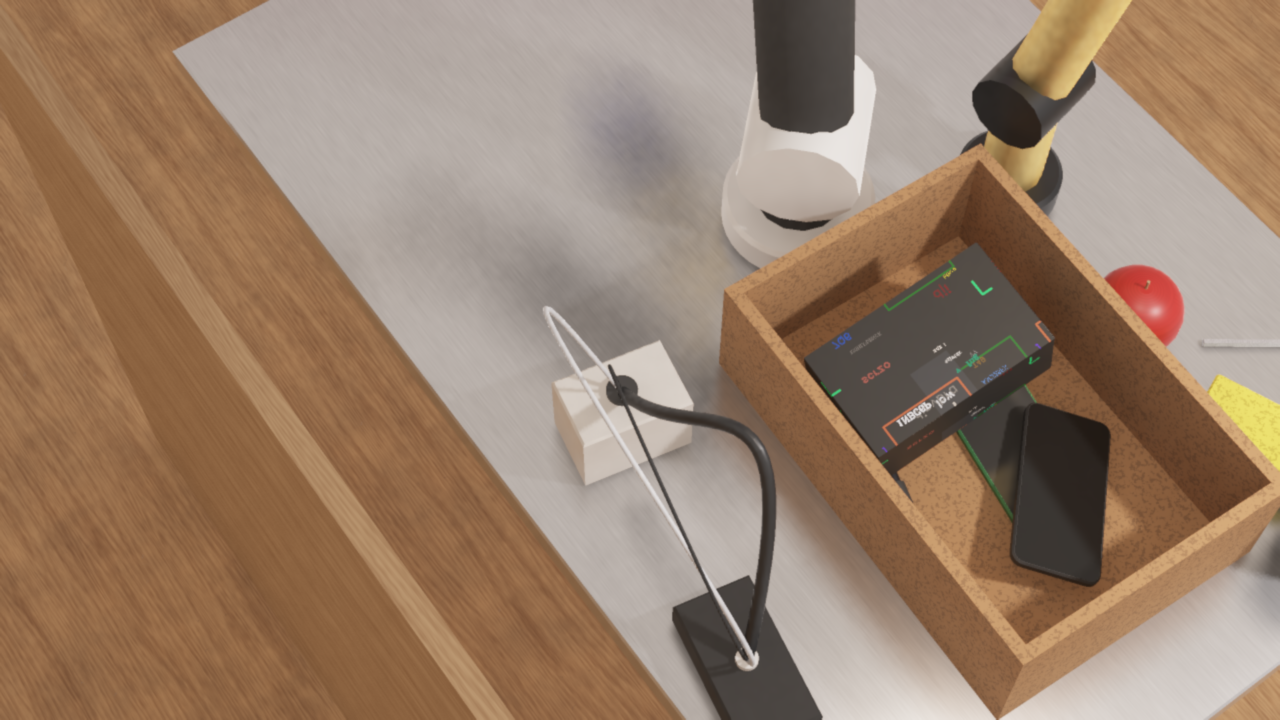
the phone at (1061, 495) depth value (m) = 1.6
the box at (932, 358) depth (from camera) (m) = 1.6
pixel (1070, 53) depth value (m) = 1.5
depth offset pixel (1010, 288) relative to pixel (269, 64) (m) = -0.3
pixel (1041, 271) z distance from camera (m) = 1.6
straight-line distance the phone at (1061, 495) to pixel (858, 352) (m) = 0.2
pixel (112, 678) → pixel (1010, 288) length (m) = 1.2
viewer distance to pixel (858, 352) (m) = 1.6
